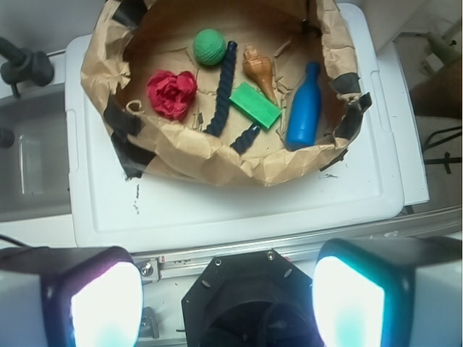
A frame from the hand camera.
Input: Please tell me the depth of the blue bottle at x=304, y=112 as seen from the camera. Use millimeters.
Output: About 275 mm from the camera.
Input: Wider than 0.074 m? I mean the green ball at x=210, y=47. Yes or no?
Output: No.
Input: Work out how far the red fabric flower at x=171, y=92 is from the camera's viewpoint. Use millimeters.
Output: The red fabric flower at x=171, y=92 sits about 270 mm away.
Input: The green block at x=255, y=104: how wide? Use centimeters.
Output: About 3.2 cm across.
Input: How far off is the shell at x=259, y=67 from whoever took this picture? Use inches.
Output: 11.1 in, roughly.
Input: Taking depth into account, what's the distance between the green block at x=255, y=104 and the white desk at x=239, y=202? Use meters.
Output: Close to 0.121 m.
